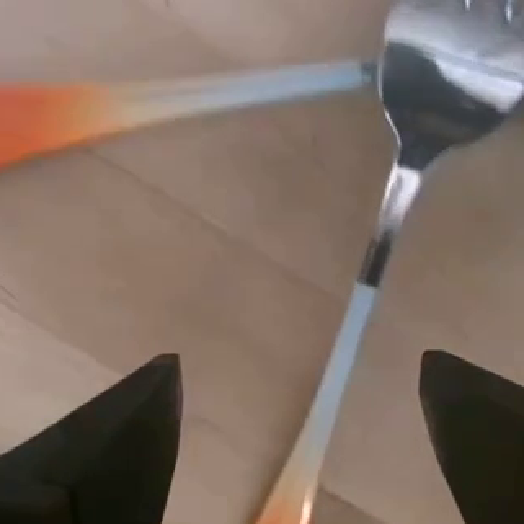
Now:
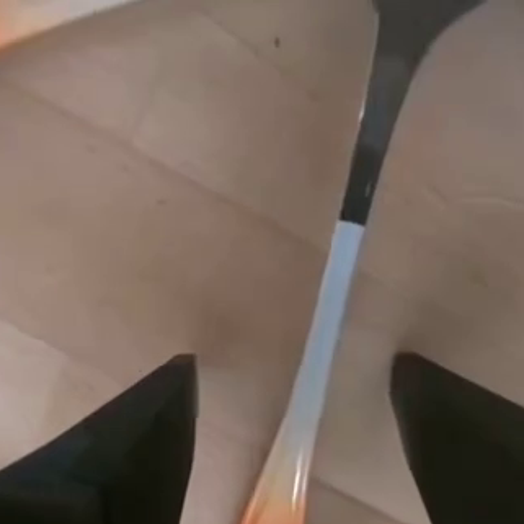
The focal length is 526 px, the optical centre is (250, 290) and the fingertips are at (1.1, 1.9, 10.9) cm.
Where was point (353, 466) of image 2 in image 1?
[353, 475]
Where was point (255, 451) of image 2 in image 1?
[271, 462]
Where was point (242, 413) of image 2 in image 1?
[262, 431]
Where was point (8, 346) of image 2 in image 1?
[55, 357]
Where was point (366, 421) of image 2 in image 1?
[367, 440]
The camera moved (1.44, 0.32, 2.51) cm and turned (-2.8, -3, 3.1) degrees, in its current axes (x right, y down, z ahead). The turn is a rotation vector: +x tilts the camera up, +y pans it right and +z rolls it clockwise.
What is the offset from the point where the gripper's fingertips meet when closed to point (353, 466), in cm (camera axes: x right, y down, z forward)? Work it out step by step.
In image 1: (353, 475)
Lens distortion: small
With the camera's turn undone = (353, 475) rotated by (2.8, 3, -3.1) degrees = (389, 442)
Disparity in x = 389 − 353 = 36 px
Pixels from centre = 389 − 250 = 139 px
Depth = (focal length × move right − pixels from centre × move ahead) / disparity = (526 × 1.44 − 139 × 2.51) / 36 = (757.44 − 348.89) / 36 = 408.55 / 36 = 11.3 cm
Right of the camera = (x − centre x) × depth / focal length = (353 − 250) × 11.3 / 526 = 2.2 cm
Down from the camera = (y − centre y) × depth / focal length = (466 − 290) × 11.3 / 526 = 3.8 cm
From the fingertips = (right, down, depth) − fingertips = (2.2, 3.8, 11.3) − (1.1, 1.9, 10.9) = (1.1, 1.9, 0.4) cm
If I closed now, would that point be between the fingertips? no
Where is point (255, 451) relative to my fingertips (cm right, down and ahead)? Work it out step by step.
In image 1: (271, 462)
Lens distortion: small
With the camera's turn undone = (271, 462) rotated by (2.8, 3, -3.1) degrees = (307, 432)
Disparity in x = 307 − 255 = 52 px
Pixels from centre = 307 − 250 = 57 px
Depth = (focal length × move right − pixels from centre × move ahead) / disparity = (526 × 1.44 − 57 × 2.51) / 52 = (757.44 − 143.07) / 52 = 614.37 / 52 = 11.8 cm
Right of the camera = (x − centre x) × depth / focal length = (255 − 250) × 11.8 / 526 = 0.1 cm
Down from the camera = (y − centre y) × depth / focal length = (451 − 290) × 11.8 / 526 = 3.6 cm
From the fingertips = (right, down, depth) − fingertips = (0.1, 3.6, 11.8) − (1.1, 1.9, 10.9) = (-1.0, 1.7, 0.9) cm
If I closed now, would that point be between the fingertips? no
